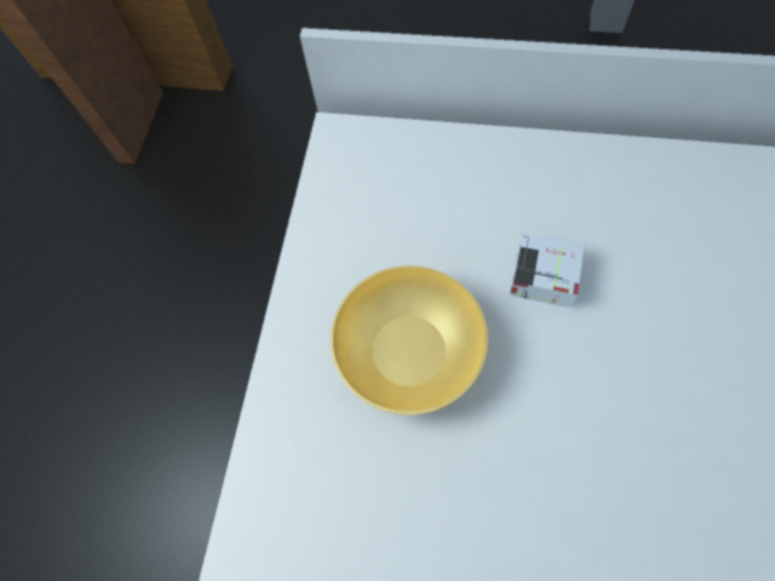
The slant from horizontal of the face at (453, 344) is 36 deg.
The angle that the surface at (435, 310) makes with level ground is 38 deg.
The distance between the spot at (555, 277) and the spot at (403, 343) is 0.262 meters.
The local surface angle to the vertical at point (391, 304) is 51 deg.
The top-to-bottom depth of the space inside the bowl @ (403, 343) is 0.070 meters.
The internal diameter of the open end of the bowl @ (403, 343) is 0.227 meters.
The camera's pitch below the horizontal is 65 deg.
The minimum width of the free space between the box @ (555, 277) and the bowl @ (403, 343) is 0.077 meters.
